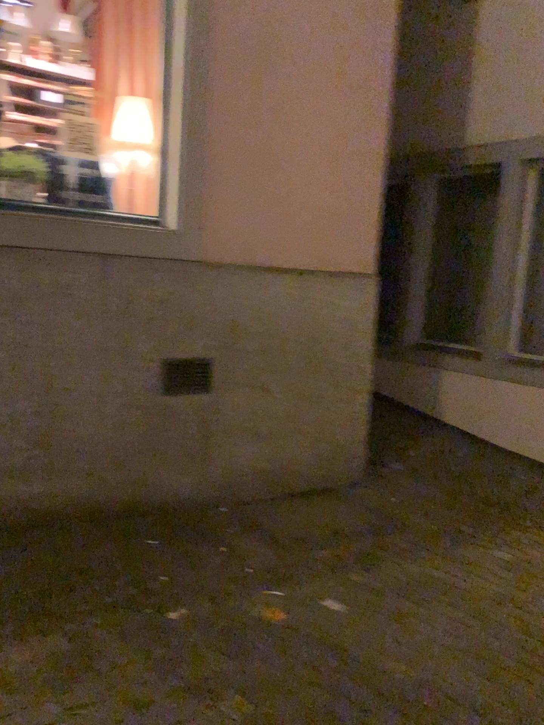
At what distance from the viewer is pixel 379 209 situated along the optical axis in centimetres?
382

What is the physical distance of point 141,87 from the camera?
3.34m

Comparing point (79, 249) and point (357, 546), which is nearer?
point (79, 249)

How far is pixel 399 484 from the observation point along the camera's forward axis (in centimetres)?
411

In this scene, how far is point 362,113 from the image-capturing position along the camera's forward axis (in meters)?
3.66

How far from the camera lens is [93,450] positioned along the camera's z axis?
9.98 feet

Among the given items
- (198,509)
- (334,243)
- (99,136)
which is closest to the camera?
(99,136)

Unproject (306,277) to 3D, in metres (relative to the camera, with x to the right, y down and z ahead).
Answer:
(0.21, -0.46, 3.59)

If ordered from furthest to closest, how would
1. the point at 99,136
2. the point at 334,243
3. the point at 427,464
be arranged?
1. the point at 427,464
2. the point at 334,243
3. the point at 99,136

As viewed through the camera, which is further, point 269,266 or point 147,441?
point 269,266

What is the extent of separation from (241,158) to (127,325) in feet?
3.63

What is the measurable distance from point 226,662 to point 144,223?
2101 mm

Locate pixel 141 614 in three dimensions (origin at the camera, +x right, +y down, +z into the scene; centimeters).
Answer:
(-49, 99, 230)

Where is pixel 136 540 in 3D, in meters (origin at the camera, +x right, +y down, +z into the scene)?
(-0.65, 0.90, 2.92)

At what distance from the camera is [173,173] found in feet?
10.8

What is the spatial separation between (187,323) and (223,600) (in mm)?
1422

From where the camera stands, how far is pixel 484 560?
3.17m

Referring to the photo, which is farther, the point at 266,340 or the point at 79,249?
the point at 266,340

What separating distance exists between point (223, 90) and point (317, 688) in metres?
2.79

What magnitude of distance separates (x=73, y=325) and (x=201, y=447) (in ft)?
3.19

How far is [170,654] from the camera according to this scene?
2.08 metres

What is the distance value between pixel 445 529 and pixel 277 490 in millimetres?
1002

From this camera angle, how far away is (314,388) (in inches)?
146
